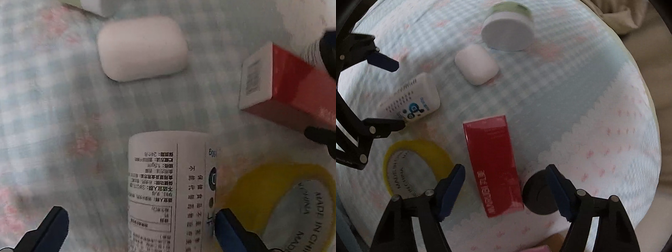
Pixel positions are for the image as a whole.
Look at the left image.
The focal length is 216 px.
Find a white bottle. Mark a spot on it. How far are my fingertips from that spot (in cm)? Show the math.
Where the fingertips would meet: pixel (141, 211), depth ≈ 13.1 cm
White bottle: pixel (165, 215), depth ≈ 9.8 cm
Ahead = object depth - fingertip depth = 9.8 - 13.1 = -3.3 cm
Right of the fingertips ≈ 1.1 cm
Down from the fingertips ≈ -0.6 cm
Distance = √(ahead² + right² + down²) = √((-3.3)² + 1.1² + (-0.6)²) = 3.5 cm
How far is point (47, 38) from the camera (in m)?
0.14
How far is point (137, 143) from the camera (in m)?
0.11
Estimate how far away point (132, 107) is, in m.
0.14
